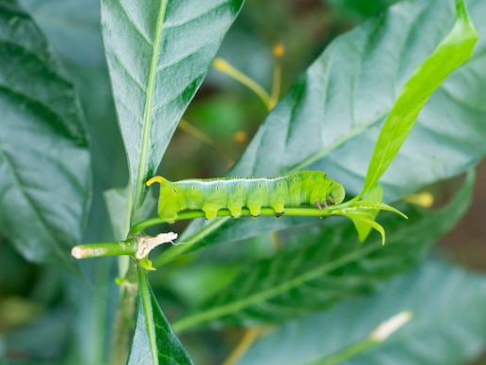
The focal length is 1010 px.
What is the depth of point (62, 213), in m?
0.339
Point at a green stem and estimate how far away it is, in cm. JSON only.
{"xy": [219, 223], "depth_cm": 32.2}
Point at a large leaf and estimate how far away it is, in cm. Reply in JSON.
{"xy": [372, 86], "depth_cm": 33.7}
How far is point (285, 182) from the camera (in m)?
0.305
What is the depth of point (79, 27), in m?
0.442
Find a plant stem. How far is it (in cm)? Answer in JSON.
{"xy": [105, 249], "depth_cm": 28.3}
